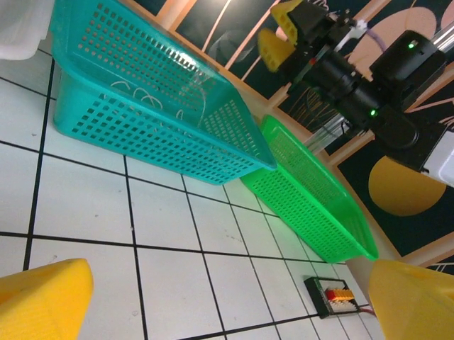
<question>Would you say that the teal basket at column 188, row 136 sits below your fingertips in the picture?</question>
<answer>No.</answer>
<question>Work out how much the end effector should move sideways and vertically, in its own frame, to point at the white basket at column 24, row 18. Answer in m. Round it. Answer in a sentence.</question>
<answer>The in-plane displacement from the gripper axis to the white basket at column 24, row 18 amounts to 0.19 m left and 0.09 m up.</answer>
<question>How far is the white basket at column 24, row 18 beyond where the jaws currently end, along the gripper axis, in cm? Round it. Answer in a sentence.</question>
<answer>Ignoring sideways offset, the white basket at column 24, row 18 is ahead of the fingertips along the approach axis by 22 cm.</answer>
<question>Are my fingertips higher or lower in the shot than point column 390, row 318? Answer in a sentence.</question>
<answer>The fingertips are higher in the shot.</answer>
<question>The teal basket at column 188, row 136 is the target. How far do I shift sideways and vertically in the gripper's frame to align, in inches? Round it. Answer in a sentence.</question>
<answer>Aligning the claw with the teal basket at column 188, row 136 in the tool frame takes 2 in left and 2 in down.</answer>
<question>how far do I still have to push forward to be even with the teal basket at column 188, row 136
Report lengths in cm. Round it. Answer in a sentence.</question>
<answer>Projected onto the approach axis, the distance from the fingertips to the teal basket at column 188, row 136 comes to 27 cm.</answer>
